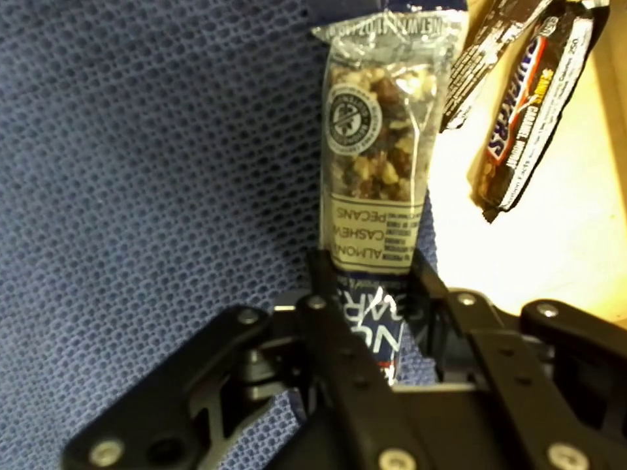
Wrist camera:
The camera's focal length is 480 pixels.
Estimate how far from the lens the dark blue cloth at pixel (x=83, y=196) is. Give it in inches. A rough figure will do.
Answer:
Roughly 7 inches.
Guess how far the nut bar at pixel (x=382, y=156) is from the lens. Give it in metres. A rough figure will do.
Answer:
Roughly 0.14 metres.
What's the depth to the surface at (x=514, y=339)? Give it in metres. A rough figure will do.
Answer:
0.11 metres from the camera.
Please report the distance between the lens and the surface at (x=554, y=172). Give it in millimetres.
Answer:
Its depth is about 338 millimetres.
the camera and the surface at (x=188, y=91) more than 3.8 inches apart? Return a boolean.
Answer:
True
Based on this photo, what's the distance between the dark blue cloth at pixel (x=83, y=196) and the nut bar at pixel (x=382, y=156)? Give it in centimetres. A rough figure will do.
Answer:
Close to 12 centimetres.
